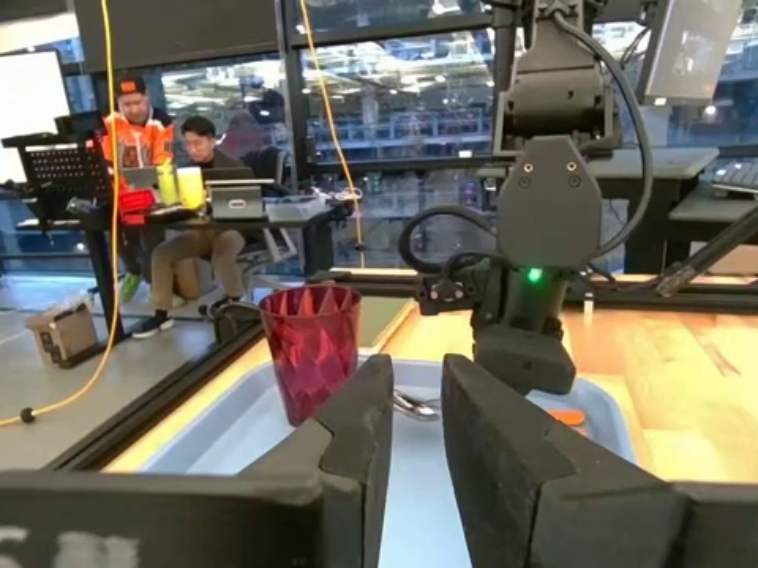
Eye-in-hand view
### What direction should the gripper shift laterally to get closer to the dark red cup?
left

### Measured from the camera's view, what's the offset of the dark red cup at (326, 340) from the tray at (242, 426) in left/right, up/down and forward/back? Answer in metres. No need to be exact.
right 0.08 m / up 0.08 m / back 0.03 m

